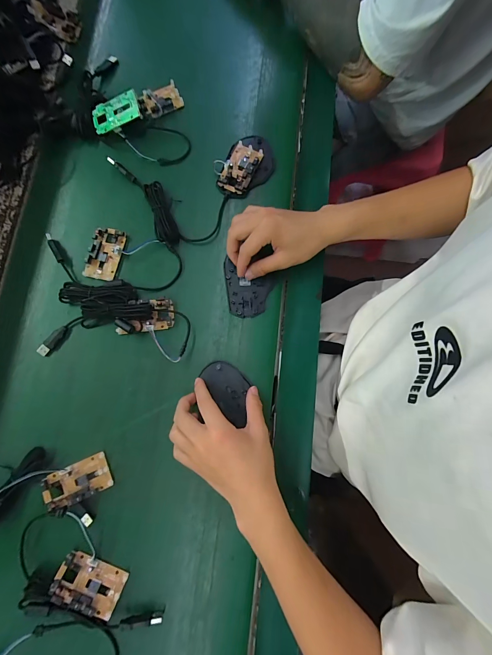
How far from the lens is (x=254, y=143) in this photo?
46.1 centimetres

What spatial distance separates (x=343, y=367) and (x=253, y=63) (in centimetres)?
54.3

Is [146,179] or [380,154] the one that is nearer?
[146,179]

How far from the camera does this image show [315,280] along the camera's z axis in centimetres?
41.7

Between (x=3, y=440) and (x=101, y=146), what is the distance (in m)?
0.465

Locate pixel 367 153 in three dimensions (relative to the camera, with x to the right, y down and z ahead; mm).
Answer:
(313, -450, 745)

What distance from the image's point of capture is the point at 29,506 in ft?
1.256

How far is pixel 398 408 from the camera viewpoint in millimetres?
304

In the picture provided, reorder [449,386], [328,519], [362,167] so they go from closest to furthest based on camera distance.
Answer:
[449,386]
[328,519]
[362,167]

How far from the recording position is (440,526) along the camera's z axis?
0.224m

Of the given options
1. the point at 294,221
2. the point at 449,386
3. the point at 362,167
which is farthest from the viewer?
the point at 362,167

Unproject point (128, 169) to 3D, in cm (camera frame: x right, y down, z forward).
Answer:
(-18.7, -25.2, 45.9)

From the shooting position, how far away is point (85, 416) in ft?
1.287

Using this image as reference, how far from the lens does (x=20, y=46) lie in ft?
1.595

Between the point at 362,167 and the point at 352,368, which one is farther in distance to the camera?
the point at 362,167

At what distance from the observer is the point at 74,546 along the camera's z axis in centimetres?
36.7

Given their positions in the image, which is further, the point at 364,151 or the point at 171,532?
the point at 364,151

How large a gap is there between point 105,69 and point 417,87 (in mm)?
604

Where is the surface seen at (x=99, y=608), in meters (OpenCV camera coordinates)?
(-0.170, 0.328, 0.337)

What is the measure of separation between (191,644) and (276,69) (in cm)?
85.6

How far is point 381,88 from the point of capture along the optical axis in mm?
471

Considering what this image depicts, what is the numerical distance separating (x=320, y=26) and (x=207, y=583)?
2.686 ft

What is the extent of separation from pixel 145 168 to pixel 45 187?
0.168 m
